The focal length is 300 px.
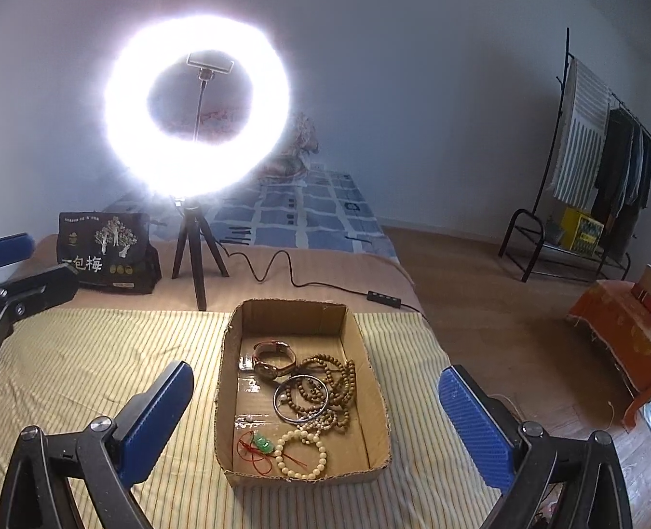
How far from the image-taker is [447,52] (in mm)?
1332

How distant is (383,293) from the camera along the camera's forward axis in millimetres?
614

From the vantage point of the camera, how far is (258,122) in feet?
1.314

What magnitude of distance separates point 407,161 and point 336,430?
5.559 ft

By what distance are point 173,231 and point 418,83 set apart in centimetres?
154.6

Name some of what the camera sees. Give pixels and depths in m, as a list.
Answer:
- striped yellow cloth (117, 351): 0.361 m

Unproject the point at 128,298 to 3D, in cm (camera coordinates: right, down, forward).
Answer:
(-37.5, 6.1, 47.2)

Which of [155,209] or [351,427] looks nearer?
[351,427]

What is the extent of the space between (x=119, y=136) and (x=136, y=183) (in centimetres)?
94.8

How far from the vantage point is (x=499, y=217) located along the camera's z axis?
1901 millimetres

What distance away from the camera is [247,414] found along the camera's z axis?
1.057 feet

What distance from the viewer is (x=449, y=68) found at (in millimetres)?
1388

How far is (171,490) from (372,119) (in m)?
1.788

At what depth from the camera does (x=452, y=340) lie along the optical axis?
101.6 cm

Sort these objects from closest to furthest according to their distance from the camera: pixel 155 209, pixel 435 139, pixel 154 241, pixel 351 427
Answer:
pixel 351 427
pixel 154 241
pixel 155 209
pixel 435 139

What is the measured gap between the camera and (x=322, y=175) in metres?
1.550

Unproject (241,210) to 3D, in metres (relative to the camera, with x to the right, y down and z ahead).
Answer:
(-0.282, -0.185, 0.961)

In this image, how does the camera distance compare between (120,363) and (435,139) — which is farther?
(435,139)
